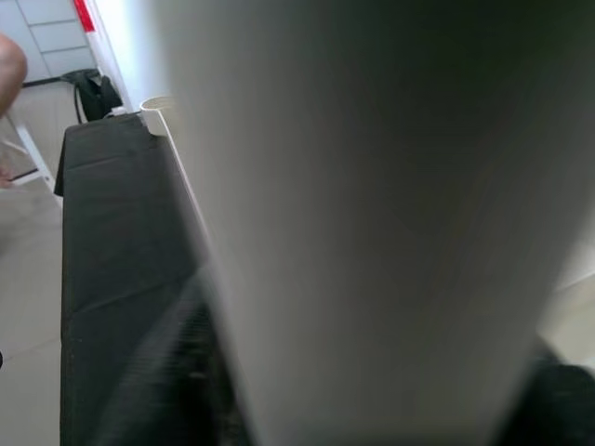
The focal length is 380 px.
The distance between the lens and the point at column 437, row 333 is 5.4 cm.
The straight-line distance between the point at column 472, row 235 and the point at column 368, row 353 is 2.2 cm.
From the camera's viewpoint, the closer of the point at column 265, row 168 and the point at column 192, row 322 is the point at column 265, row 168.
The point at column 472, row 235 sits 4.6 cm from the camera.
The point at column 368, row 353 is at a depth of 5.4 cm.
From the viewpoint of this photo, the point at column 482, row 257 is 4.8 cm away.
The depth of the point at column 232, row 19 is 3.5 cm.
